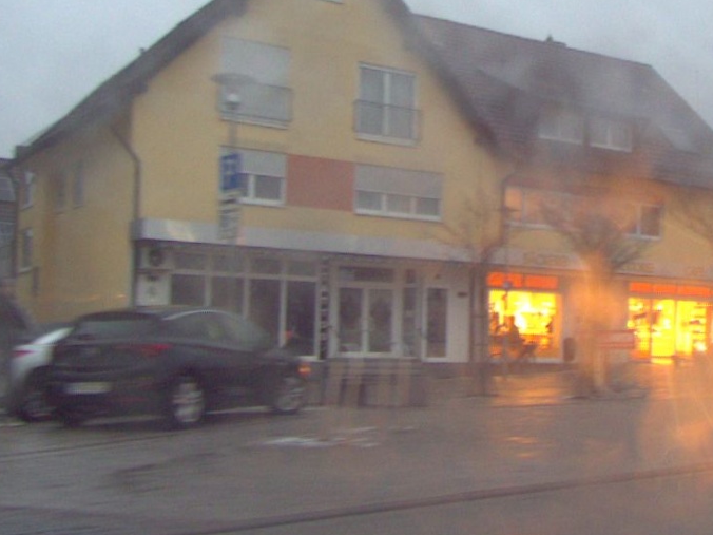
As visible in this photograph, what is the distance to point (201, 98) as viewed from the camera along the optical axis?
28083 mm

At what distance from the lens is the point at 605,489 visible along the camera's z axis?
8.06 m

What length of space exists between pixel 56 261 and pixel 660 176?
20.5 meters

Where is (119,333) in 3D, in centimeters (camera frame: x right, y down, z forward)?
(-268, 73, 1209)

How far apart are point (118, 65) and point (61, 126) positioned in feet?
9.46

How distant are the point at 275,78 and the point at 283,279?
534cm

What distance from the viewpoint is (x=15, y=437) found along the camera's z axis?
10510mm

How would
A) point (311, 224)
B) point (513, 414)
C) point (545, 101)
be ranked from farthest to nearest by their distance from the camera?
point (545, 101) → point (311, 224) → point (513, 414)

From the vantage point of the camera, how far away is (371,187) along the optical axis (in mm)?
30749

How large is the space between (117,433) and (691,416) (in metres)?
7.23

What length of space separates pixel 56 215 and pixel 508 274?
14.3 meters

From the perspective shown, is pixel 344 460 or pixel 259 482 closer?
pixel 259 482

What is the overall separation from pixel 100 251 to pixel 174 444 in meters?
19.5

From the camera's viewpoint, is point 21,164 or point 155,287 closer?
point 155,287

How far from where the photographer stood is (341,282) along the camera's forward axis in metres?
30.7

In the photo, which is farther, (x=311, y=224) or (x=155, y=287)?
(x=311, y=224)

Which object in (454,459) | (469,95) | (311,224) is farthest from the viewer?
(469,95)

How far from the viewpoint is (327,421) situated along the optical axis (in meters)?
11.8

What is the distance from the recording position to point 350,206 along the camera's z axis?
30.1 metres

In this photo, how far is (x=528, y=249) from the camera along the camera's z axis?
3157 cm

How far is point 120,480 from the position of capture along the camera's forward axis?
805 cm

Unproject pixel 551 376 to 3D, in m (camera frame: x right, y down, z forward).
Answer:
(5.57, 2.97, 29.21)

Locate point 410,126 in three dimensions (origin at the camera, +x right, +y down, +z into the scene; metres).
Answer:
(1.66, -4.06, 31.26)
